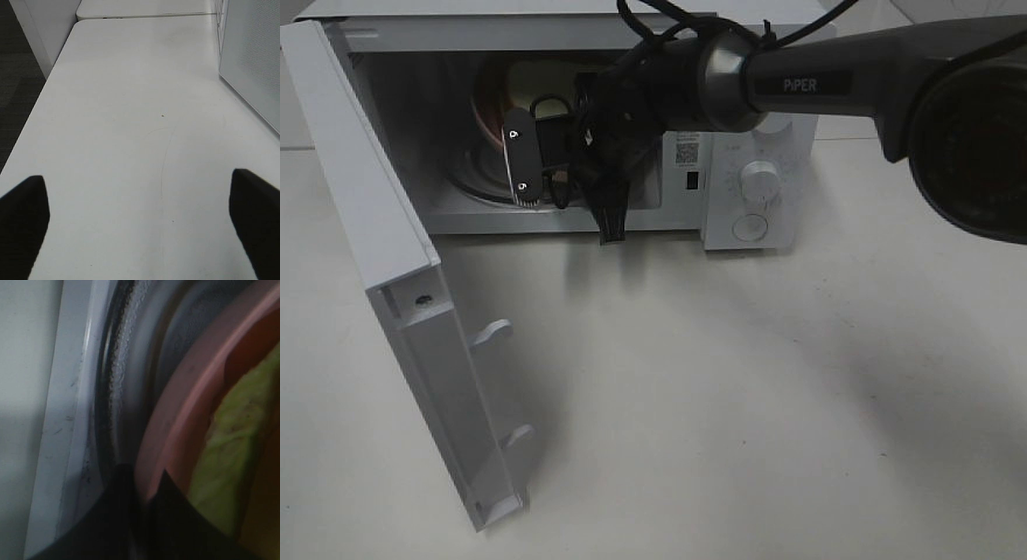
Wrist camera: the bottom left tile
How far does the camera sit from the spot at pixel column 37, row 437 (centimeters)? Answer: 16.5 centimeters.
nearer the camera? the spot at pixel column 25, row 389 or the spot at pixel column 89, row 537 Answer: The spot at pixel column 89, row 537.
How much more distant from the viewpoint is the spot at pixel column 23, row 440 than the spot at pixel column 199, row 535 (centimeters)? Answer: 9.0 centimeters.
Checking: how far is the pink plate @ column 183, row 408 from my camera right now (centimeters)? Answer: 8.7 centimeters.
